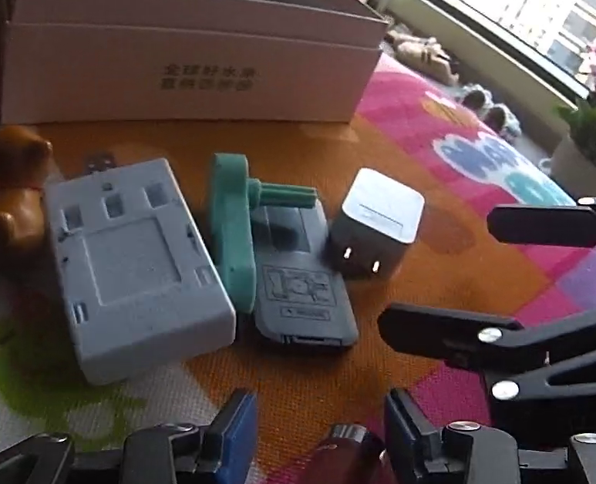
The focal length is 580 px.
Q1. Is it the case that the red cylinder at [336, 475] lies farther from the camera than the white plug charger at [378, 220]? (Y/N)
A1. N

Q2. How far is it from the grey-white adapter block at [136, 263] over to the white plug charger at [378, 220]? Report lengths in cm. Digits only.
A2. 10.3

Q3. Checking: how far is the brown bear figurine at [8, 197] from my camera right now? Report lengths in cm. Digits only.
A3. 17.4

Q4. Which one is more in the foreground, pixel [407, 17] or the teal plastic handle at [240, 232]?
A4. teal plastic handle at [240, 232]

Q5. Taking 12 centimetres as the threshold, is the open pink cardboard box at [178, 70] beyond it from the camera? (Y/N)
A5. Y

